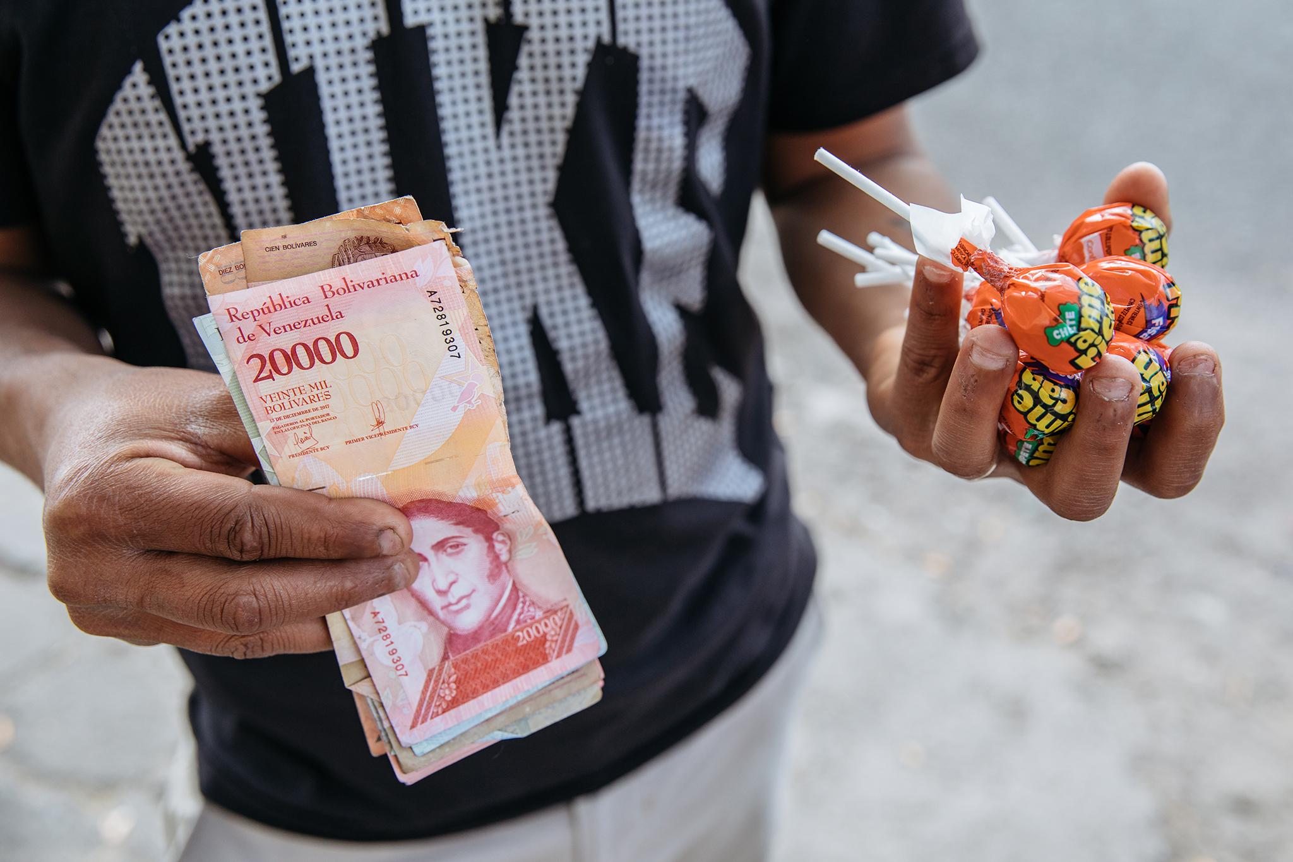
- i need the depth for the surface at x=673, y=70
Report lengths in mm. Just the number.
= 475
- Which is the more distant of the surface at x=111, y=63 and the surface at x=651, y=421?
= surface at x=651, y=421
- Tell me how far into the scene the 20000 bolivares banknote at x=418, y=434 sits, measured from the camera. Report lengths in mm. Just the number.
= 415
